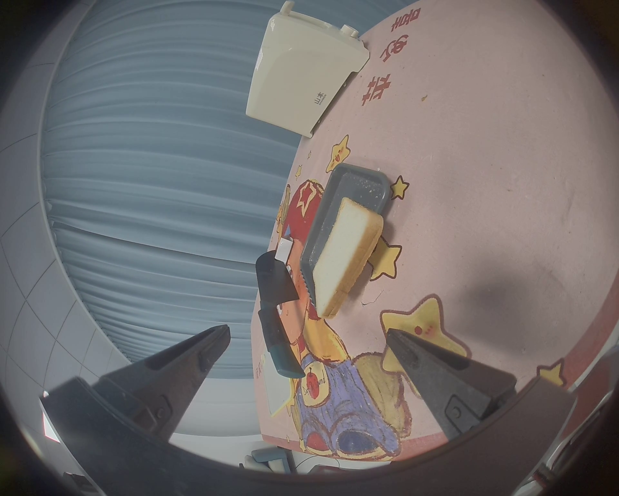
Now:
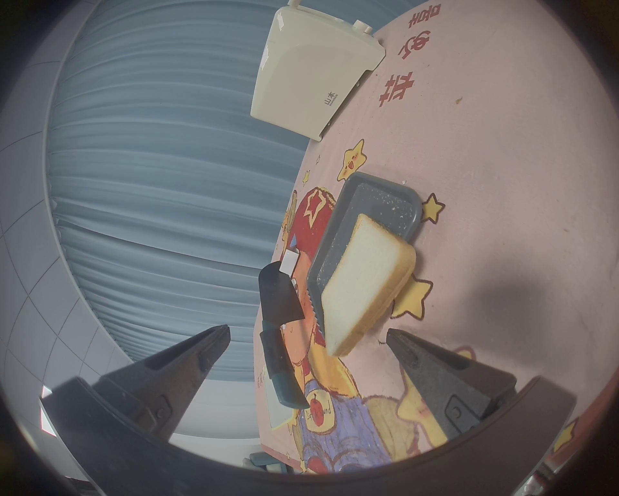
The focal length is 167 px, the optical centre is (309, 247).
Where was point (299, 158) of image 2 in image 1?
[292, 154]
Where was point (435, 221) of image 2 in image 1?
[402, 197]
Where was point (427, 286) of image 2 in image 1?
[398, 249]
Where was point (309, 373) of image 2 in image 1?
[305, 349]
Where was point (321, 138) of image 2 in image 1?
[312, 134]
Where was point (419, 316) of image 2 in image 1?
[392, 275]
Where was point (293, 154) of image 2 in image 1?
[286, 151]
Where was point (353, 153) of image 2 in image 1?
[339, 148]
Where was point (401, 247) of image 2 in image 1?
[371, 215]
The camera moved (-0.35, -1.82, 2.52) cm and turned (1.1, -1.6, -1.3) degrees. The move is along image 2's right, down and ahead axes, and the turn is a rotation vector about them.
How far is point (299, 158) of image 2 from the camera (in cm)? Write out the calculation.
In image 1: (292, 154)
Lens distortion: too large to triangulate
Depth by eye ≈ 85.9 cm
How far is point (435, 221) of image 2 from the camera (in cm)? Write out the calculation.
In image 1: (402, 197)
Lens distortion: too large to triangulate
Depth by eye ≈ 8.7 cm
